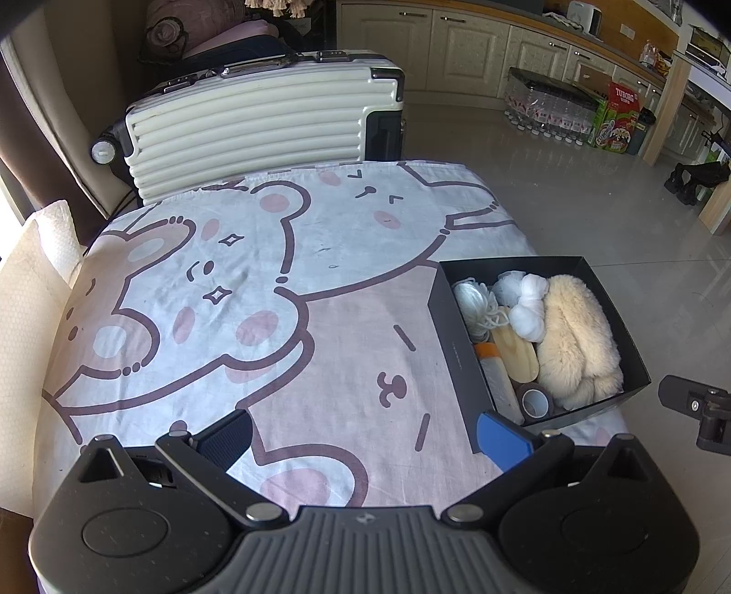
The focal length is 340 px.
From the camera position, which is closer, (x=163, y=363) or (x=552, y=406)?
(x=552, y=406)

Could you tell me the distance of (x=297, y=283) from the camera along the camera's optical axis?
397mm

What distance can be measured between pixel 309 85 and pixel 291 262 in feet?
0.949

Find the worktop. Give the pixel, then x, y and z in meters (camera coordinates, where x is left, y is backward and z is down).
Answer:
(283, 320), at (0.088, -0.367, -0.015)

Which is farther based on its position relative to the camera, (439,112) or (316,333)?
(439,112)

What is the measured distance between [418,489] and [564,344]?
19.5 cm

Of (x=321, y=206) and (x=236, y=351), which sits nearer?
(x=236, y=351)

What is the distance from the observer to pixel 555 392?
29.6 centimetres

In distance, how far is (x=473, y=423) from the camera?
28.6 centimetres

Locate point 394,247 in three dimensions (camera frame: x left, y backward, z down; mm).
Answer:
(-39, -433, -112)

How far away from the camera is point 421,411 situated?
12.35 inches

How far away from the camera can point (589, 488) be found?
6.1 centimetres

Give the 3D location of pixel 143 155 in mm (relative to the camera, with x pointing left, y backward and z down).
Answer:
(366, -421, -298)

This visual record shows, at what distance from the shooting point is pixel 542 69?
103.5cm

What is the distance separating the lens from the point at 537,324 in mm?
309

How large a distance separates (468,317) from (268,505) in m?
0.281

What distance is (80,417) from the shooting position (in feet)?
0.974

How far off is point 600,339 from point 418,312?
7.86 inches
